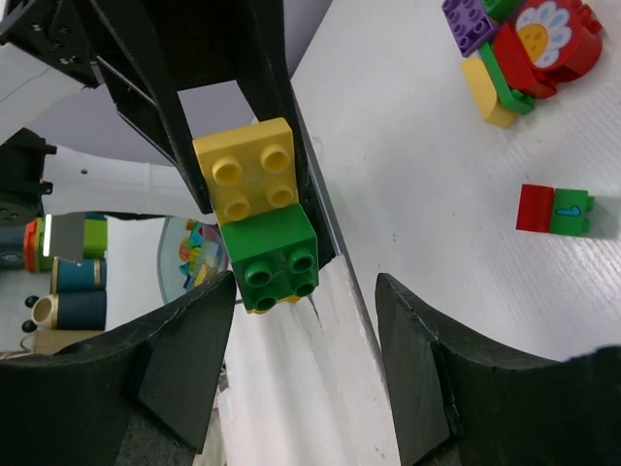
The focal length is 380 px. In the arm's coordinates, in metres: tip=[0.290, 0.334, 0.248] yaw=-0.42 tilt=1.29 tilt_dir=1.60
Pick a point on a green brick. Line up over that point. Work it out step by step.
Green brick: pixel (270, 245)
Going straight down, the gripper lands at: (304, 278)
Gap right in the image ~ 0.009 m (measured in the arm's xy plane; from this camera angle, the point appears left of the landing spot)
Gap up in the image ~ 0.010 m
Image right, in the arm's axes = (cos(yaw), sin(yaw)) = (cos(-0.42), sin(-0.42)) = (0.913, -0.408)
Image up, in the arm's axes = (-sin(yaw), cos(yaw)) = (0.408, 0.913)
Move = gap right * image right + gap up * image up = 0.009 * (0.913, -0.408) + 0.010 * (0.408, 0.913) = (0.012, 0.005) m
New position = tip + move = (0.290, 0.334) + (0.012, 0.005) = (0.302, 0.339) m
Distance to move = sqrt(0.012**2 + 0.005**2) = 0.013 m
Already lined up (within 0.02 m)? 0.013 < 0.02, so yes
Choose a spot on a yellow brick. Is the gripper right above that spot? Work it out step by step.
Yellow brick: pixel (246, 162)
Going straight down, the gripper lands at: (304, 278)
Gap right in the image ~ 0.015 m (measured in the arm's xy plane; from this camera angle, the point appears left of the landing spot)
Gap up in the image ~ 0.036 m
Image right, in the arm's axes = (cos(yaw), sin(yaw)) = (cos(-0.42), sin(-0.42)) = (0.913, -0.408)
Image up, in the arm's axes = (-sin(yaw), cos(yaw)) = (0.408, 0.913)
Move = gap right * image right + gap up * image up = 0.015 * (0.913, -0.408) + 0.036 * (0.408, 0.913) = (0.028, 0.027) m
New position = tip + move = (0.290, 0.334) + (0.028, 0.027) = (0.318, 0.361) m
Distance to move = sqrt(0.028**2 + 0.027**2) = 0.039 m
Lined up (within 0.02 m)? 0.039 >= 0.02, so no
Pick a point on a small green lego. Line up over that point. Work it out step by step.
Small green lego: pixel (514, 99)
Going straight down, the gripper lands at: (304, 278)
Gap right in the image ~ -0.017 m (measured in the arm's xy plane; from this camera angle, the point appears right of the landing spot)
Gap up in the image ~ 0.145 m
Image right, in the arm's axes = (cos(yaw), sin(yaw)) = (cos(-0.42), sin(-0.42)) = (0.913, -0.408)
Image up, in the arm's axes = (-sin(yaw), cos(yaw)) = (0.408, 0.913)
Move = gap right * image right + gap up * image up = -0.017 * (0.913, -0.408) + 0.145 * (0.408, 0.913) = (0.044, 0.139) m
New position = tip + move = (0.290, 0.334) + (0.044, 0.139) = (0.334, 0.473) m
Distance to move = sqrt(0.044**2 + 0.139**2) = 0.146 m
Already lined up (within 0.02 m)? 0.146 >= 0.02, so no
